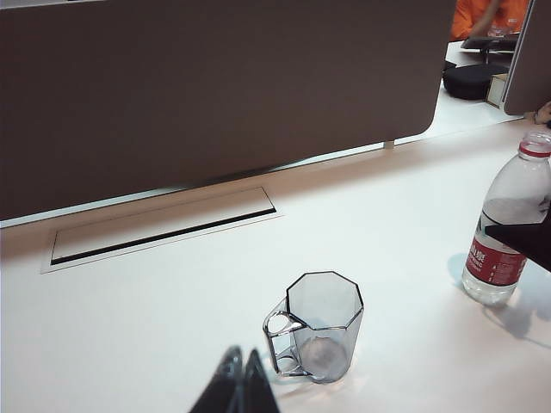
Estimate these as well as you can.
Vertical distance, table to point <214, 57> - 251mm
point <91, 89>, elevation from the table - 227mm
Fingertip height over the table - 328mm
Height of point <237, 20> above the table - 300mm
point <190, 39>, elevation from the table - 281mm
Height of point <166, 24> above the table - 305mm
